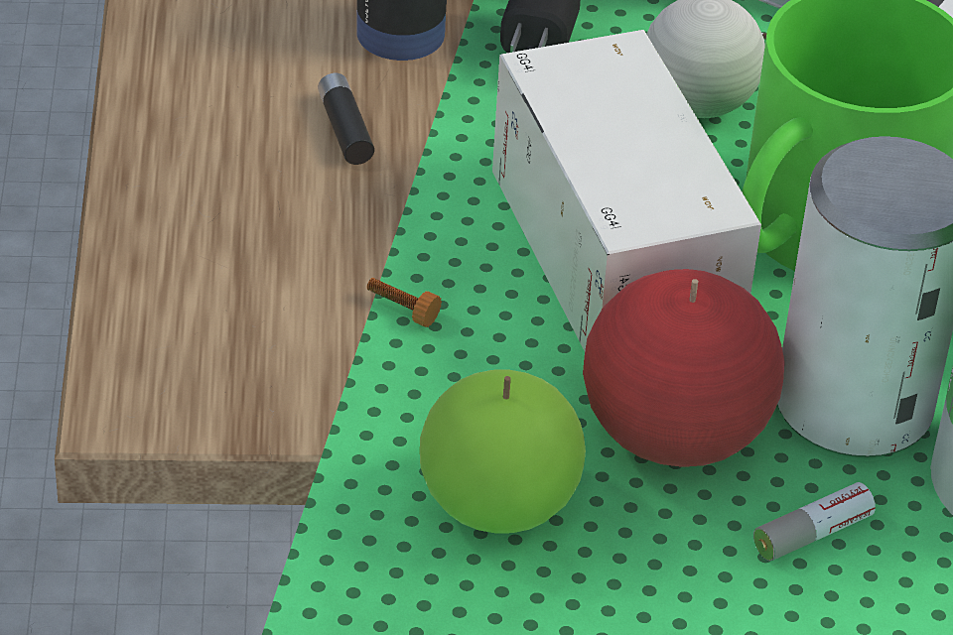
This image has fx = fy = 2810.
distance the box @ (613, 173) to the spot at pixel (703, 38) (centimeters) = 12.5
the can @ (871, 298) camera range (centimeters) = 108.4
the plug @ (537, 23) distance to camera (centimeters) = 130.9
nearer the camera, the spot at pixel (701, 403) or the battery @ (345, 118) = spot at pixel (701, 403)
